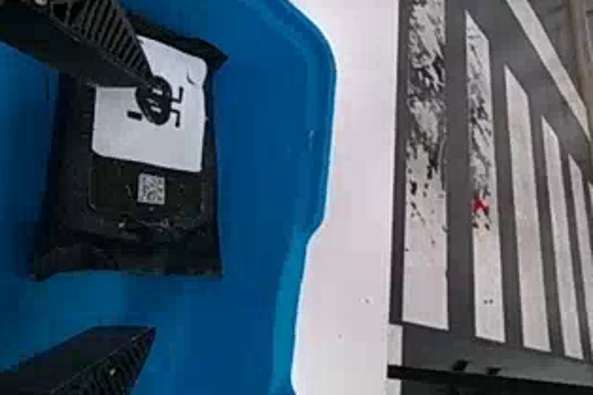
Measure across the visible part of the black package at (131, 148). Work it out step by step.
Real size ≈ 7.9 cm
Endpoints: (54, 147), (214, 150)
Apparent size = √((214 − 54)² + (150 − 147)²) = 160 px
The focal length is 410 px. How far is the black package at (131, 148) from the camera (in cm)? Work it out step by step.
Distance = focal length × real size / apparent size = 410 × 7.9 / 160 = 20.2 cm
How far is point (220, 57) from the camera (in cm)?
24.7
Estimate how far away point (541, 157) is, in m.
3.634
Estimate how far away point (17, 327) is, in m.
0.175
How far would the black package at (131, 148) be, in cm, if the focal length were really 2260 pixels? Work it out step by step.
Distance = focal length × real size / apparent size = 2260 × 7.9 / 160 = 111.6 cm
